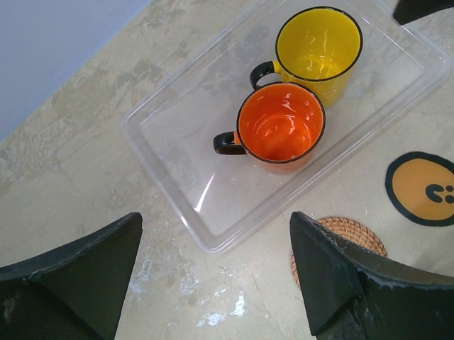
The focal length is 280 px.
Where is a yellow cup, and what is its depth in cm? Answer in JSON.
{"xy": [319, 42], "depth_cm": 33.6}
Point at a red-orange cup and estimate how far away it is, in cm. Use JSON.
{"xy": [281, 118], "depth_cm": 34.4}
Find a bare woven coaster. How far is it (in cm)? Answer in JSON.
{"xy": [347, 228], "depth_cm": 32.5}
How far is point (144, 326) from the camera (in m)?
0.362
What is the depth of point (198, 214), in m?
0.372
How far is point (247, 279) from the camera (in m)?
0.344
